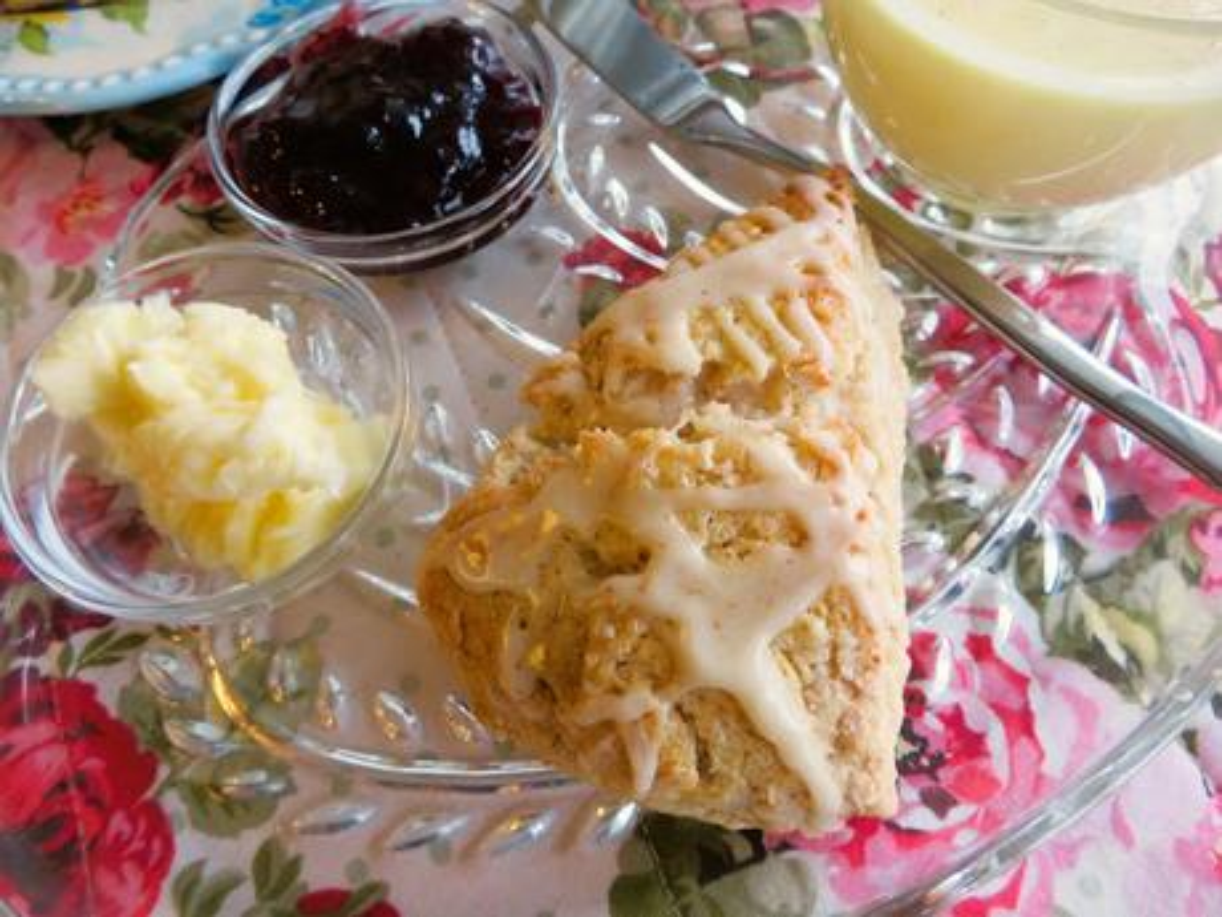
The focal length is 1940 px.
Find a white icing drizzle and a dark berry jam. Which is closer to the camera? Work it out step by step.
White icing drizzle: at (652, 511), depth: about 27.2 cm
Dark berry jam: at (386, 128), depth: about 35.6 cm
Comparison: 27.2 < 35.6
Closer to the camera: white icing drizzle
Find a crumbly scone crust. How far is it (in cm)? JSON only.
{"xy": [670, 453], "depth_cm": 27.6}
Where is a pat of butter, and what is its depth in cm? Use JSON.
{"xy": [211, 429], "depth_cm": 31.0}
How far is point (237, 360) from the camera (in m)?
0.323
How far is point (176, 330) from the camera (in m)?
0.328
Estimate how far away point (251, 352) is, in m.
0.325
